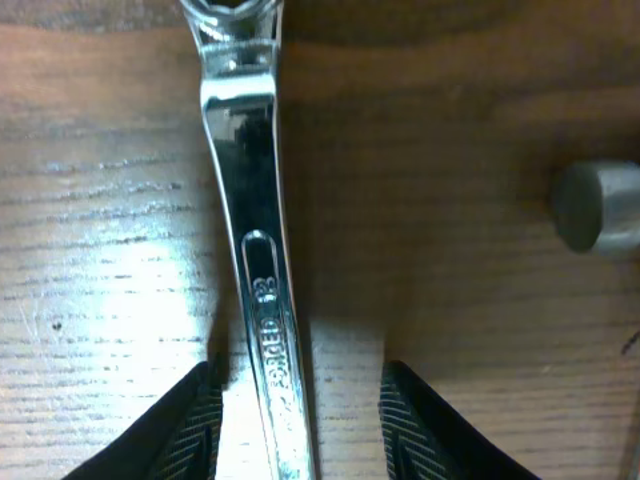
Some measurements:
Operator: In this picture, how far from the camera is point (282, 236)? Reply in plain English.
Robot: From the lens, point (282, 236) is about 7.5 cm away.
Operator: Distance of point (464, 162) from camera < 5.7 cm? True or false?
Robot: false
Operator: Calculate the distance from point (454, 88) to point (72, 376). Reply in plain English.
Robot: The straight-line distance between point (454, 88) and point (72, 376) is 10.3 cm.
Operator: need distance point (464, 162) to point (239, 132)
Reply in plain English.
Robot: As the crow flies, point (464, 162) to point (239, 132) is 4.3 cm.
